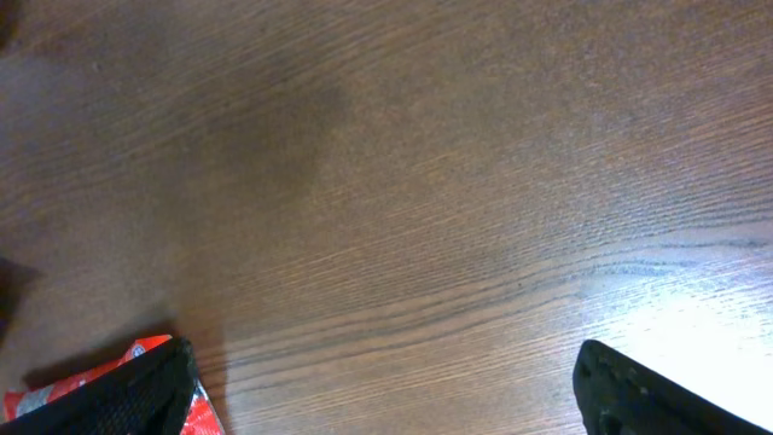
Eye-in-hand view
What move in the plane perpendicular to the gripper's axis makes the tool tip face the red snack packet at [19, 402] head-on?
A: right 260 mm / up 165 mm
B: left 260 mm / up 165 mm
C: left 260 mm / down 165 mm
D: right 260 mm / down 165 mm
Answer:
C
